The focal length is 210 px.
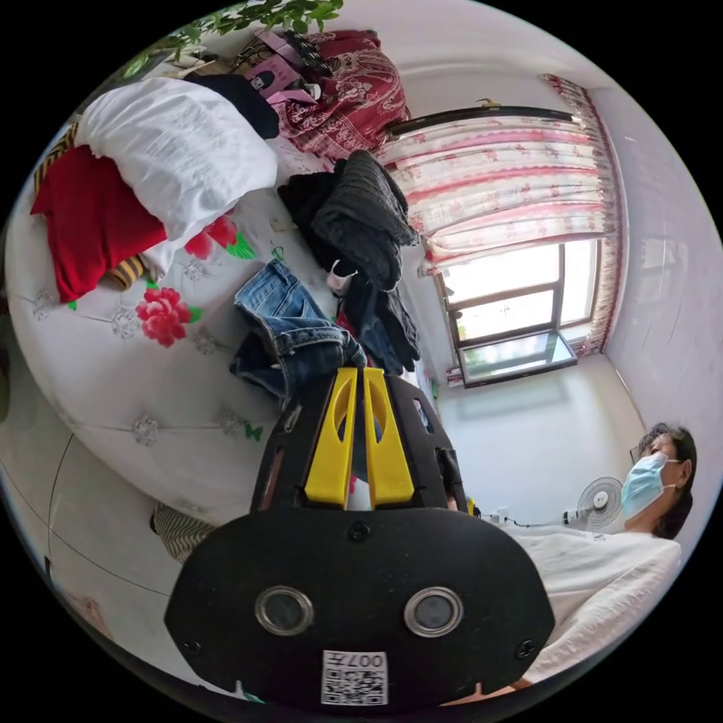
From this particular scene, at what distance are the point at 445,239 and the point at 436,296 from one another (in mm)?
616

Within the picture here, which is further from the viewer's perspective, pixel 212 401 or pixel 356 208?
pixel 356 208

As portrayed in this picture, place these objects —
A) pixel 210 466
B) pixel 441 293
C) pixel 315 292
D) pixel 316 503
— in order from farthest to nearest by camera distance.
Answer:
1. pixel 441 293
2. pixel 315 292
3. pixel 210 466
4. pixel 316 503

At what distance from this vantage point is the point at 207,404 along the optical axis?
0.798 ft

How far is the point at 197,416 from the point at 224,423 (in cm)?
4.4

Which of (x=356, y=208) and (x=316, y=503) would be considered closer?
(x=316, y=503)

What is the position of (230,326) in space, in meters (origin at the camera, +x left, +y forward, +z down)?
(0.220, 0.306, -0.069)

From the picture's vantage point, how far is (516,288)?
1.897m

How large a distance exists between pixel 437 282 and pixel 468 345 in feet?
2.911

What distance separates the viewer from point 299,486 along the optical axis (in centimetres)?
6.2

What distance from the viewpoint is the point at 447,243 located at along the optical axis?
5.076 feet

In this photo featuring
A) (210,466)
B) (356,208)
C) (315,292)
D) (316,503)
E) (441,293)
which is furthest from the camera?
(441,293)

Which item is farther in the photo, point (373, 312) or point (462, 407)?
point (462, 407)

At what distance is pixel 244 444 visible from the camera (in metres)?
0.285

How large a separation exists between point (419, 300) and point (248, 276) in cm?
197.7

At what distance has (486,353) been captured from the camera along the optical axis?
2.385 m

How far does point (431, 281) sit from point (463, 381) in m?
1.223

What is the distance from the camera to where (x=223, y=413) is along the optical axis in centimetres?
26.4

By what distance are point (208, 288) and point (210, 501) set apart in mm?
317

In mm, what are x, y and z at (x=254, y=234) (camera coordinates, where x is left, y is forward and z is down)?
(241, 373, -292)

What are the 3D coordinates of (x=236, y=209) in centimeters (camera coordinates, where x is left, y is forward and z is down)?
(27.0, 32.3, -33.4)

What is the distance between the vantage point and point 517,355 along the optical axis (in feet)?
7.571

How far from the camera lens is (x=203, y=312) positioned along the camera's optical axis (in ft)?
0.855
